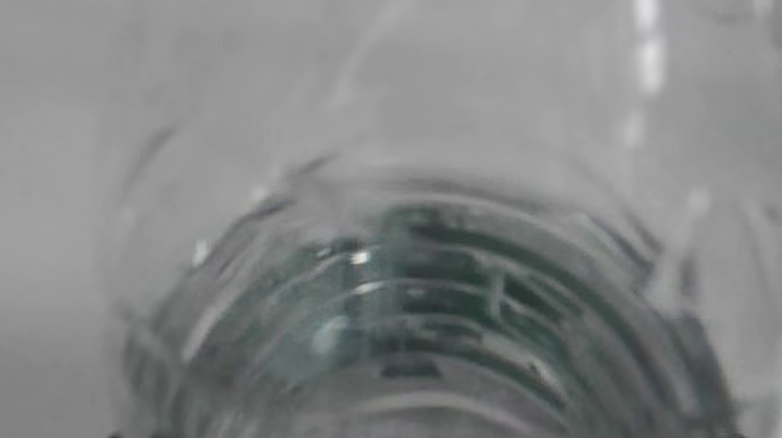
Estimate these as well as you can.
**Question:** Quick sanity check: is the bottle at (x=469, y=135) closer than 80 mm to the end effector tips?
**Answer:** no

